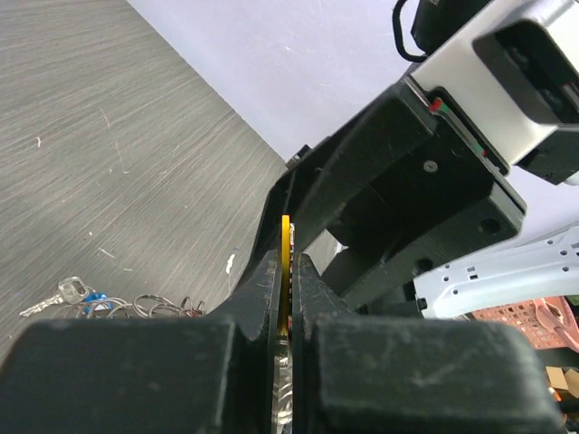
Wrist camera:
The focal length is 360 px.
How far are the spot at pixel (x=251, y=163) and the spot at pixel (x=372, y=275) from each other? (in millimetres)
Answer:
466 millimetres.
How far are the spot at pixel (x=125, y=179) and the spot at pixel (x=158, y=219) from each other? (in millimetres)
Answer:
61 millimetres.
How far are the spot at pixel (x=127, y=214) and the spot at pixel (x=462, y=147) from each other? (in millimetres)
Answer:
358 millimetres.
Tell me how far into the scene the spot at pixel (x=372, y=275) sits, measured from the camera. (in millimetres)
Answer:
163 millimetres.
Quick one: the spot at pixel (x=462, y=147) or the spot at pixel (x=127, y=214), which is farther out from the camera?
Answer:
The spot at pixel (x=127, y=214).
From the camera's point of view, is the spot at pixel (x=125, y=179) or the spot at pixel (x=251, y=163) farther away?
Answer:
The spot at pixel (x=251, y=163).
